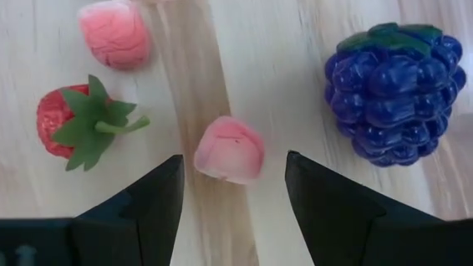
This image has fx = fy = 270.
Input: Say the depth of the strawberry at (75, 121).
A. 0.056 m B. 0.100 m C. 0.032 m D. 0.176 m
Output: B
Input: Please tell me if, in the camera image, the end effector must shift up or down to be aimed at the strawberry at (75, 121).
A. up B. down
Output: A
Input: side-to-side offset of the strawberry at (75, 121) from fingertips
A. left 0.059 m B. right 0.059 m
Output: A
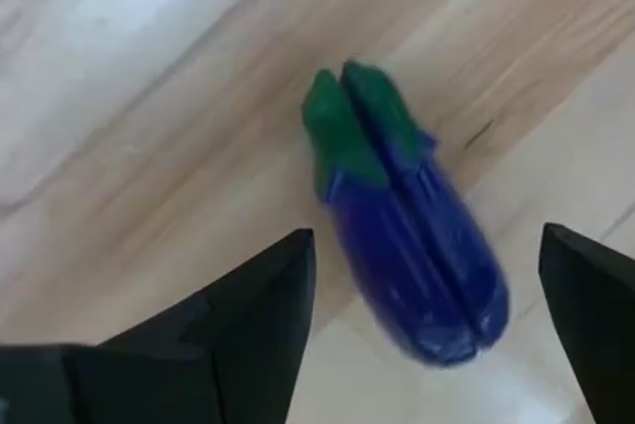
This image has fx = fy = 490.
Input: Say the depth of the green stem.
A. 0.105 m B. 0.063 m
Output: A
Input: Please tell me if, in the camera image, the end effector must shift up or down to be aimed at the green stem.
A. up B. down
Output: A
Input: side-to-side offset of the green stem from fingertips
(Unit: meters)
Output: left 0.017 m
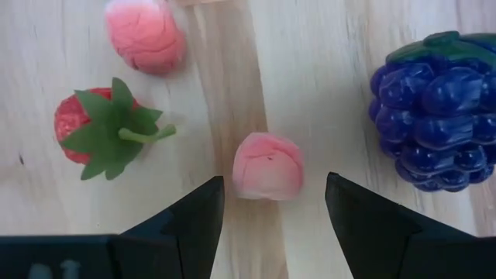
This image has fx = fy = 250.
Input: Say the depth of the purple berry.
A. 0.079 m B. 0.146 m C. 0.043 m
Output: A
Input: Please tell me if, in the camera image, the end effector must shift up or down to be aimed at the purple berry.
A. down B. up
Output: B
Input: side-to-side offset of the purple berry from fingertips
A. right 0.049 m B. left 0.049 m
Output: A
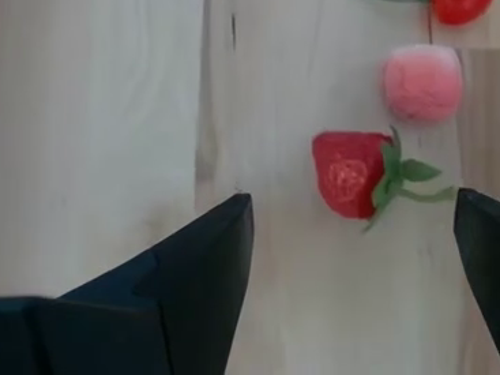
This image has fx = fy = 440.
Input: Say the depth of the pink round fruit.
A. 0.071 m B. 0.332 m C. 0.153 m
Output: C
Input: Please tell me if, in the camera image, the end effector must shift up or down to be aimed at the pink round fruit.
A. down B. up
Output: B
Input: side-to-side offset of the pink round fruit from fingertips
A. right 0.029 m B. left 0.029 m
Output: A
